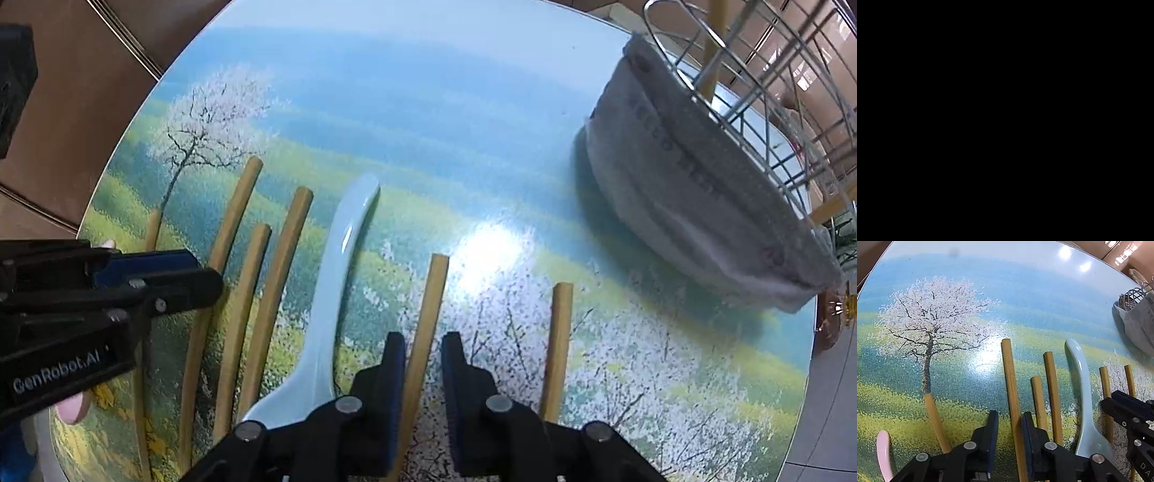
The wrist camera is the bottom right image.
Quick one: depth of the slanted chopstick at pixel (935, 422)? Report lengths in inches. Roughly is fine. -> 4
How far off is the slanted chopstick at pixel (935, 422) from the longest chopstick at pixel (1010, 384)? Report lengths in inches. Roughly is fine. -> 3
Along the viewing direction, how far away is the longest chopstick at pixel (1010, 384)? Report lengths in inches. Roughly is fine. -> 5
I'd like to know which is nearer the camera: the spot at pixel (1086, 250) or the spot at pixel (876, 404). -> spot at pixel (876, 404)
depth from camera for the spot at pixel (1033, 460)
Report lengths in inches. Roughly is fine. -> 3
